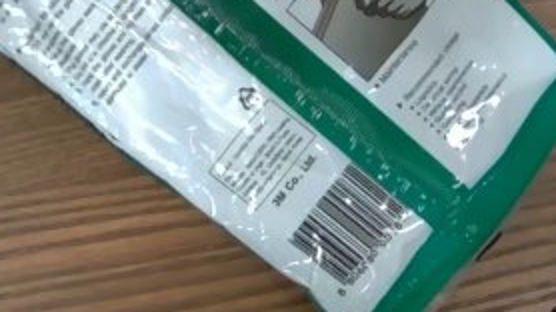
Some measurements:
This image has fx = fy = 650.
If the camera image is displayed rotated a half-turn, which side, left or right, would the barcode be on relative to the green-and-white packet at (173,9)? left
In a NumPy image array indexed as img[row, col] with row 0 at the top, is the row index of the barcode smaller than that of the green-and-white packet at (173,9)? no
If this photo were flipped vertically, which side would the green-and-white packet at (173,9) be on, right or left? left
